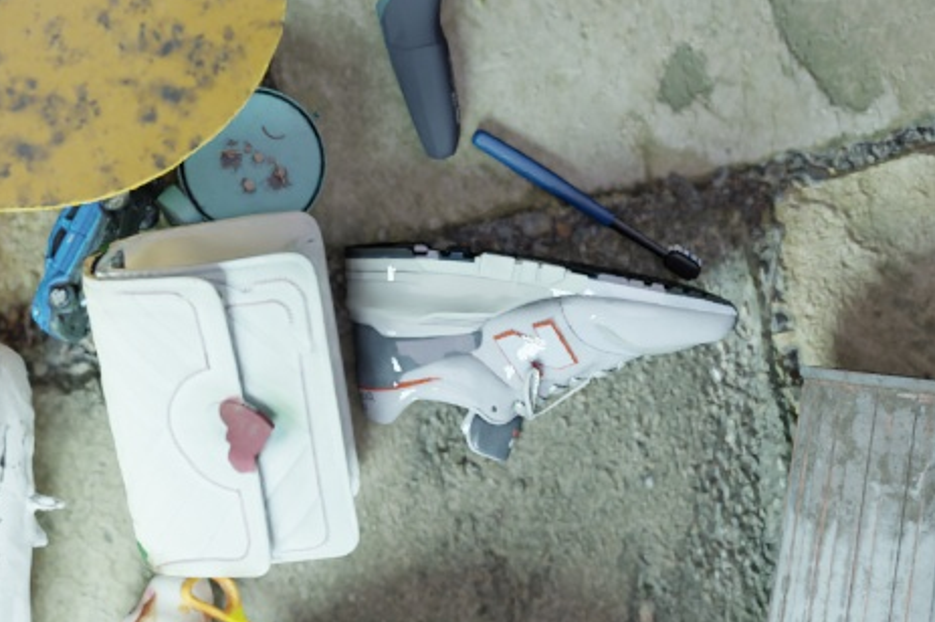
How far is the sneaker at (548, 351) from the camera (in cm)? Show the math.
Edges: (345, 265), (736, 322)
Actual size across the view: about 24.2 cm
Size in pixels = sqrt((736 - 345)^2 + (322 - 265)^2) = 395 px
Focal length: about 1850 px
Distance = focal length * actual size / size in pixels = 1850 * 24.2 / 395 = 113.3 cm
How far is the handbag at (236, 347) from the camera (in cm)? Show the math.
Edges: (195, 225), (257, 577)
Actual size across the view: about 20.8 cm
Size in pixels = sqrt((257 - 195)^2 + (577 - 225)^2) = 357 px
Distance = focal length * actual size / size in pixels = 1850 * 20.8 / 357 = 107.8 cm
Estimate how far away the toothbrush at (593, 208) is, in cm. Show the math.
Edges: (471, 136), (700, 275)
Actual size across the view: about 16.7 cm
Size in pixels = sqrt((700 - 471)^2 + (275 - 136)^2) = 268 px
Distance = focal length * actual size / size in pixels = 1850 * 16.7 / 268 = 115.3 cm
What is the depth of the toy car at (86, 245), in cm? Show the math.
Edges: (158, 179), (52, 337)
Actual size across the view: about 11.5 cm
Size in pixels = sqrt((158 - 52)^2 + (337 - 179)^2) = 190 px
Distance = focal length * actual size / size in pixels = 1850 * 11.5 / 190 = 112.0 cm
